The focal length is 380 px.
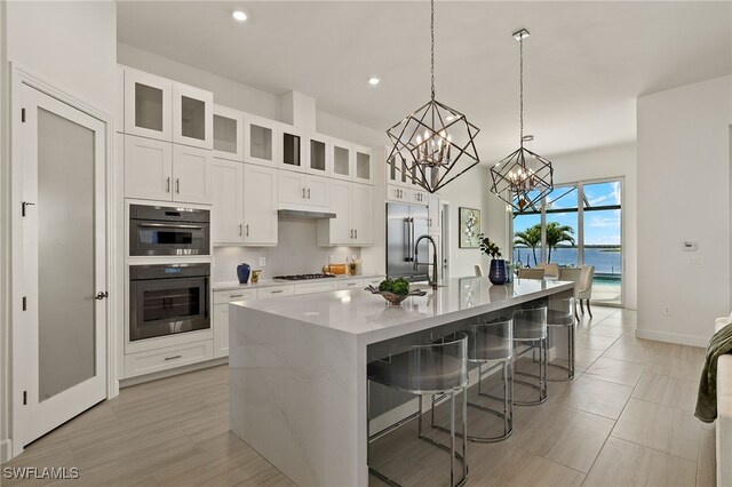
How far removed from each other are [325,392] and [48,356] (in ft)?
6.77

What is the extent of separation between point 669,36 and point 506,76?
1472 millimetres

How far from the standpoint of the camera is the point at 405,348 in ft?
8.07

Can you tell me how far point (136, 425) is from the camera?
255cm

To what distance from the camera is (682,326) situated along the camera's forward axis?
15.3 ft

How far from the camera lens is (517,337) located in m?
2.86

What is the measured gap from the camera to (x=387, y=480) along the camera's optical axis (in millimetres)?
1934

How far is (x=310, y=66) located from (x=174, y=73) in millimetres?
1440

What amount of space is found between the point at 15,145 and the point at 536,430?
3.69m

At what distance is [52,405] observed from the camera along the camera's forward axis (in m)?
2.48

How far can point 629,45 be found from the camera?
368 centimetres

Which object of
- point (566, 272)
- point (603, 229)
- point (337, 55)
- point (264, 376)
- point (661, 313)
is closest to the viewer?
point (264, 376)

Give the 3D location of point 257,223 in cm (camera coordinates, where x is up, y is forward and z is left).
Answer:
(23, 428, 123)

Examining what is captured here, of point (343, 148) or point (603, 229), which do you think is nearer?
point (343, 148)

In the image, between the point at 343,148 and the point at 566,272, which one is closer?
the point at 343,148

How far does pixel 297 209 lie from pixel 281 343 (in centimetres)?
282

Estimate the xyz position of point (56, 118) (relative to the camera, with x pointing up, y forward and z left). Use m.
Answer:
(0.86, 2.58, 2.11)

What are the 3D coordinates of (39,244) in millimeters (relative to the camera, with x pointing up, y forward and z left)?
(-4, 2453, 2124)

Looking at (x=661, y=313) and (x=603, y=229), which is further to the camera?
(x=603, y=229)

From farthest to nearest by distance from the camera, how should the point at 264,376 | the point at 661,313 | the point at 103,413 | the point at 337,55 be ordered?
the point at 661,313, the point at 337,55, the point at 103,413, the point at 264,376

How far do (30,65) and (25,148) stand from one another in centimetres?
51

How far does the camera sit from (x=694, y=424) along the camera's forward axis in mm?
2523

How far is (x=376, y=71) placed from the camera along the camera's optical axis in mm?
4223
